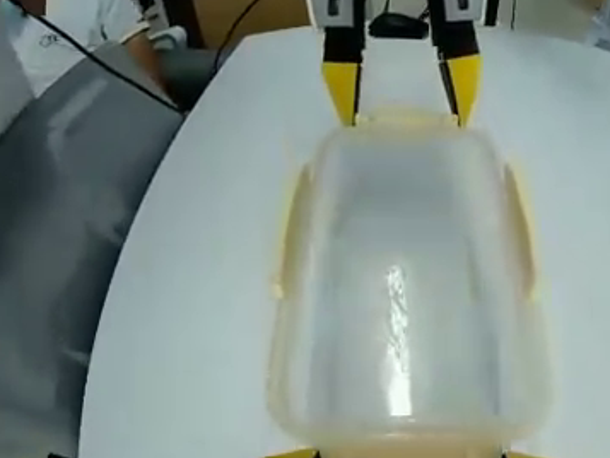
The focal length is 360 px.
The camera depth at point (207, 36) is 78.4in.
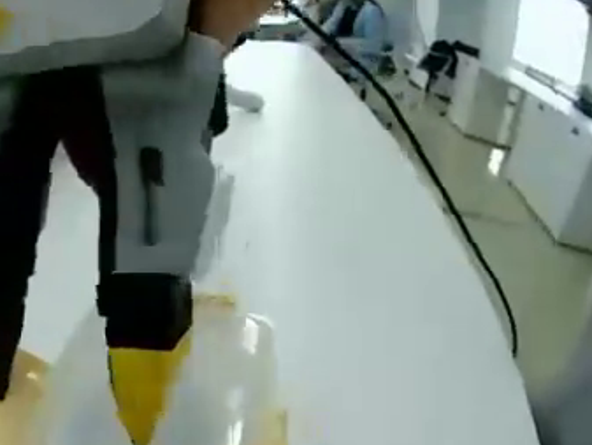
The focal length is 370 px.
The camera depth at point (280, 410) is 8.3in.
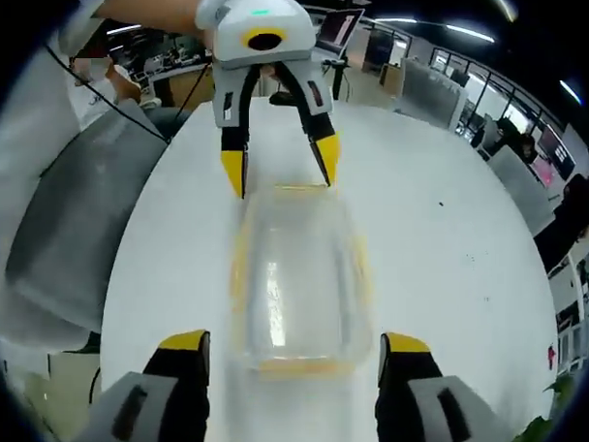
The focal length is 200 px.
The camera depth at point (359, 113) is 22.4in.
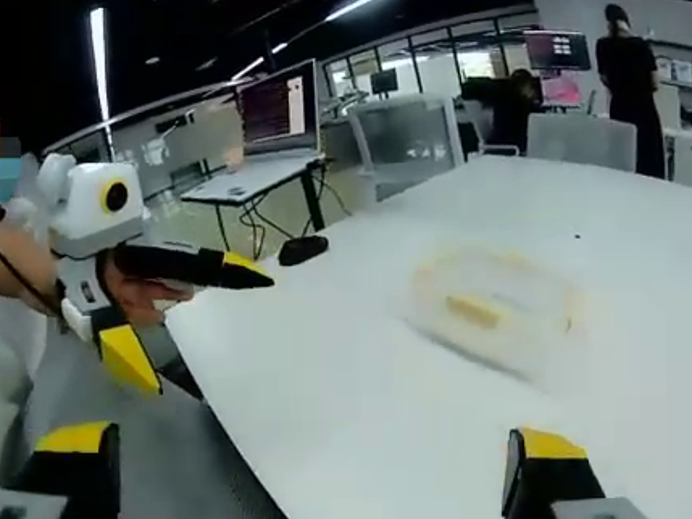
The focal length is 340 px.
The camera depth at the chair seen at (410, 128) is 52.8in.
